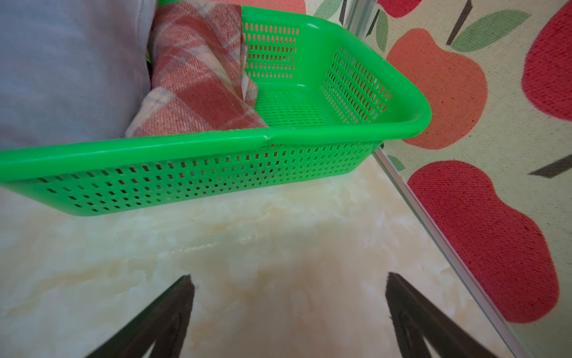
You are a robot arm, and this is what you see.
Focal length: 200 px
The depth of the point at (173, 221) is 18.7 cm.
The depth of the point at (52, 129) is 12.5 cm.
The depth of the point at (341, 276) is 18.3 cm.
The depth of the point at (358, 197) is 24.5 cm.
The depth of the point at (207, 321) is 14.5 cm.
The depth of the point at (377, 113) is 25.9 cm.
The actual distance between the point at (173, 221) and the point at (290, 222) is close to 11.2 cm.
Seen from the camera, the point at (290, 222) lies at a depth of 20.7 cm.
